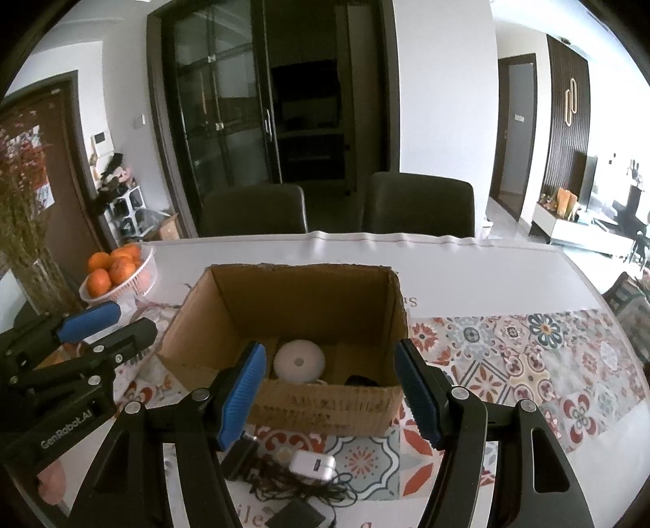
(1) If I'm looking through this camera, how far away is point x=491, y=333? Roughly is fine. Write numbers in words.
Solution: fourteen inches
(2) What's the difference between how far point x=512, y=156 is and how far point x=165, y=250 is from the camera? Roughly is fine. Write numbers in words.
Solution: sixty-six inches
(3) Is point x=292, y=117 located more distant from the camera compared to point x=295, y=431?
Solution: yes
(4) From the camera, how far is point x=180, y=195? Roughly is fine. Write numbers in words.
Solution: sixty inches
